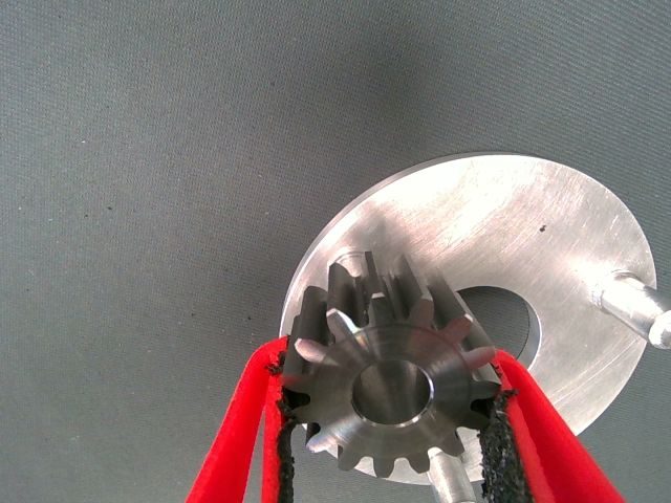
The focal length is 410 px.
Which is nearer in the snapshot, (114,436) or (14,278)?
(14,278)

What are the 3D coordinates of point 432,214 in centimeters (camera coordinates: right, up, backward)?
(2.8, 1.3, -12.6)

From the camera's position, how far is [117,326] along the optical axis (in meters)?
0.137

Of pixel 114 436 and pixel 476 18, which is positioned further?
pixel 114 436

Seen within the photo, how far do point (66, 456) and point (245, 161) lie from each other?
5.28 inches

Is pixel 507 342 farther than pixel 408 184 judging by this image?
Yes

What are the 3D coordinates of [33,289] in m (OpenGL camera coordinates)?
(-0.099, -0.011, -0.129)

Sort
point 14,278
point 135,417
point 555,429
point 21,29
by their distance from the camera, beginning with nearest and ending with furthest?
point 555,429 < point 21,29 < point 14,278 < point 135,417

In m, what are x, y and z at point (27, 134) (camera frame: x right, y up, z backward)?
(-0.088, 0.034, -0.113)

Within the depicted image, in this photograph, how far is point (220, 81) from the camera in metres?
0.113

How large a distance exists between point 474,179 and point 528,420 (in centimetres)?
7.3

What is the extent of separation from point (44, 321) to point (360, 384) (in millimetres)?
116

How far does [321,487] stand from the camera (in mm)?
174

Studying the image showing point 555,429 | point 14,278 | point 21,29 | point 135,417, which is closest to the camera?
point 555,429

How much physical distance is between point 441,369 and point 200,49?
102 millimetres

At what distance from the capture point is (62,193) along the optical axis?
0.392ft

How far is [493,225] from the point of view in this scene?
12.9 cm

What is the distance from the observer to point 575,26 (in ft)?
0.385

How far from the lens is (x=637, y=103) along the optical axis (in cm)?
12.7

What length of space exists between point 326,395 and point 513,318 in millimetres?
98

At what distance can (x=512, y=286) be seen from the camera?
13.8 cm

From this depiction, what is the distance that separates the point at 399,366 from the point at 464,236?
64mm

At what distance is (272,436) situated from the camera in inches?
2.93
